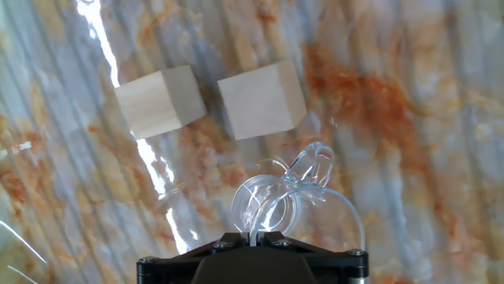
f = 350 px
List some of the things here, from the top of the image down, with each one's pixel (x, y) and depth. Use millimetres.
1. wooden cube: [268, 99], 318 mm
2. wooden cube: [160, 102], 356 mm

